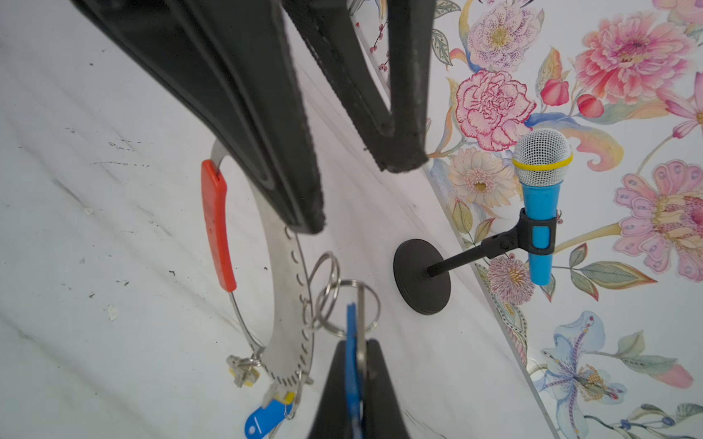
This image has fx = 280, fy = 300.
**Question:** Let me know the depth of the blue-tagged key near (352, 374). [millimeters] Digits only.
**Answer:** 79

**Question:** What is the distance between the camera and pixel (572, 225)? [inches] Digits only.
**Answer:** 18.4

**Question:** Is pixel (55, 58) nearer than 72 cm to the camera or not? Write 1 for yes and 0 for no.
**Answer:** 1

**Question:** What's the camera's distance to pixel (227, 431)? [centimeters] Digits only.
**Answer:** 27.4

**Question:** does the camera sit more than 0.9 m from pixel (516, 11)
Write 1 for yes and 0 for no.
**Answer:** 0

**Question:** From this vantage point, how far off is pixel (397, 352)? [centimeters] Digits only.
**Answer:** 39.9

